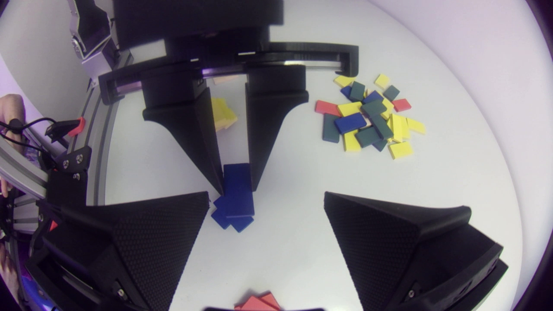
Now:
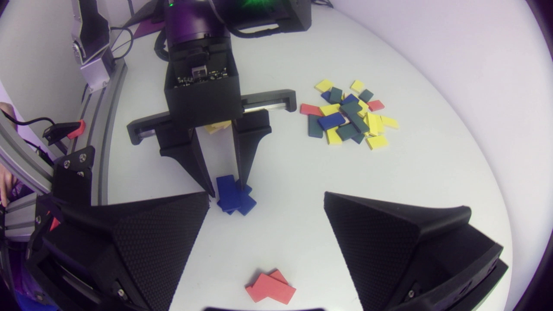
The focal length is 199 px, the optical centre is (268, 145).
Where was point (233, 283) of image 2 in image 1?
[223, 300]
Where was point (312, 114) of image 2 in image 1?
[329, 113]
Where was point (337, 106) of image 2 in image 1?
[358, 105]
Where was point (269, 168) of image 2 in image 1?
[273, 177]
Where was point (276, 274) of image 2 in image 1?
[268, 297]
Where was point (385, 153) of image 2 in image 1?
[408, 164]
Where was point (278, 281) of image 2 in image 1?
[269, 305]
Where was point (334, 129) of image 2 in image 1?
[353, 133]
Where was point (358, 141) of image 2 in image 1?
[380, 149]
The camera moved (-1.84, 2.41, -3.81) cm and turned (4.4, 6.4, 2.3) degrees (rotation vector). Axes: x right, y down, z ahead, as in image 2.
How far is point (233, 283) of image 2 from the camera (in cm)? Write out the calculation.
In image 1: (223, 300)
Lens distortion: too large to triangulate
Estimated depth ~ 17.2 cm
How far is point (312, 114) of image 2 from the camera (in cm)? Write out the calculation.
In image 1: (329, 113)
Lens distortion: small
With the camera's turn undone = (329, 113) rotated by (-4.4, -6.4, -2.3) degrees = (304, 127)
Shift in y = 127 - 114 = 13 px
Pixels from centre = 127 - 145 = -18 px
Depth = (focal length * move down - pixels from centre * move ahead) / shift = (199 * 2.41 - (-18) * (-3.81)) / 13 = (479.59 - 68.58) / 13 = 411.01 / 13 = 31.6 cm
